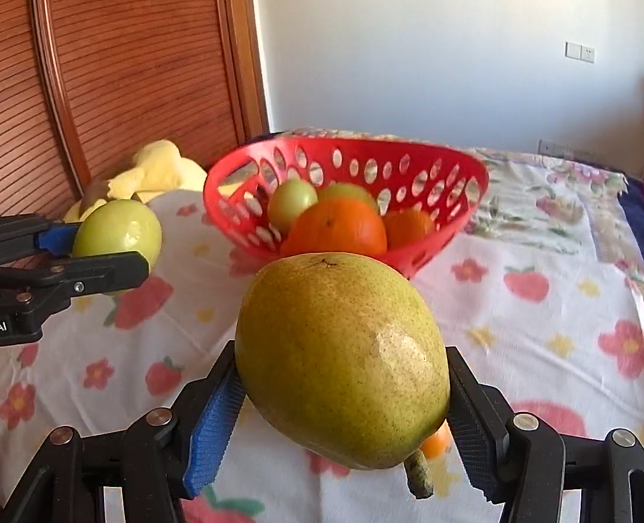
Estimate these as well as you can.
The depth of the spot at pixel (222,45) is 110.1 cm.
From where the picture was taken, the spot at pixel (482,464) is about 6.8 cm away.
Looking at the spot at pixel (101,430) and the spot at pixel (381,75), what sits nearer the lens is the spot at pixel (101,430).
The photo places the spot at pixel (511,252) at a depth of 34.4 cm.
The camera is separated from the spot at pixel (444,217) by 32.3 cm.
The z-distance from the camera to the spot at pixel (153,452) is 6.4 cm.
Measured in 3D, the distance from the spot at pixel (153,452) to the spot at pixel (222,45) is 136.7 cm.
